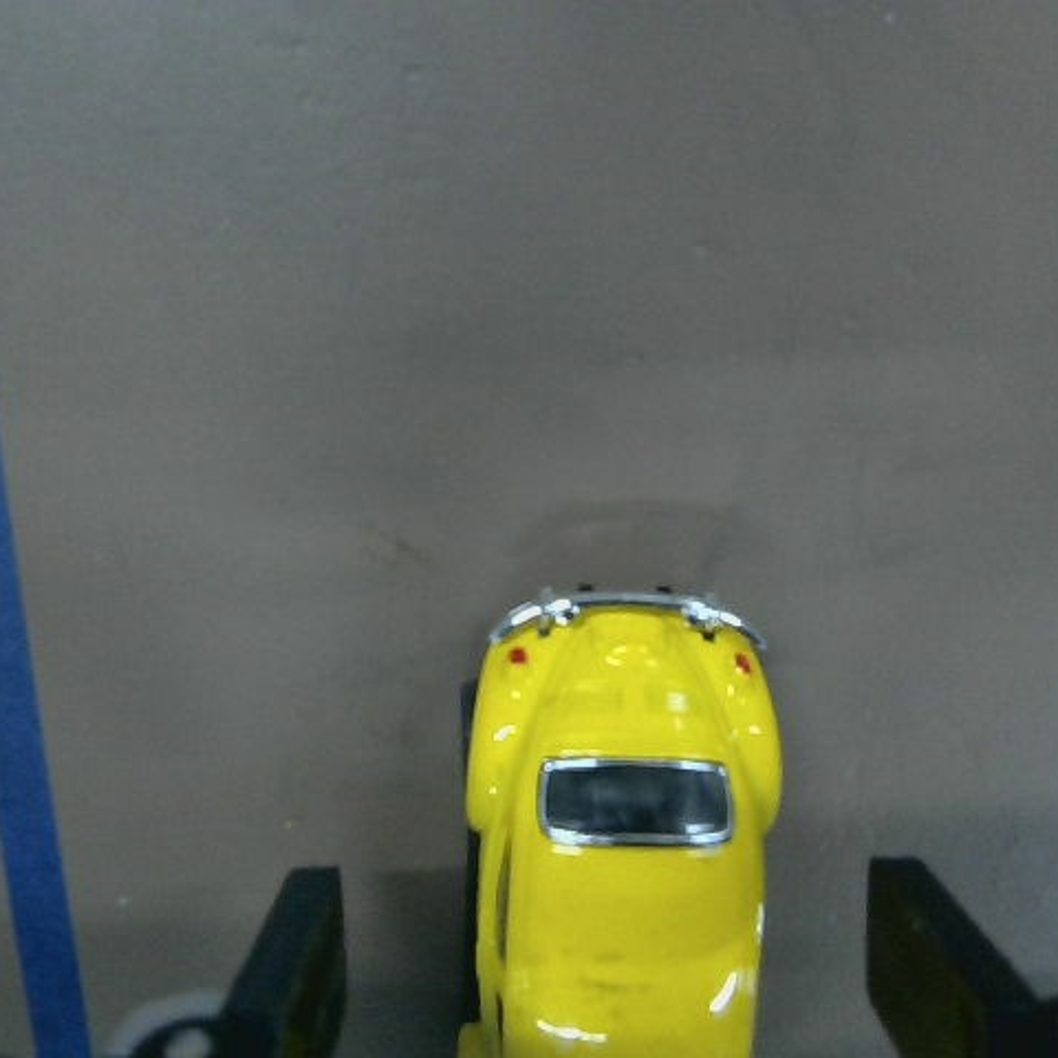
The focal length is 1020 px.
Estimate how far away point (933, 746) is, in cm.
17.0
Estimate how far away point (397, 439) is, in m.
0.16
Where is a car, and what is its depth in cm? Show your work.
Position in the image: (629, 851)
Edge pixels: (465, 823), (771, 828)
Size in pixels = √((771 − 465)² + (828 − 823)²) = 306 px
Physical size ≈ 4.3 cm
Depth = focal length × physical size / size in pixels = 1020 × 4.3 / 306 = 14.3 cm
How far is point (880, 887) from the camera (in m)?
0.14
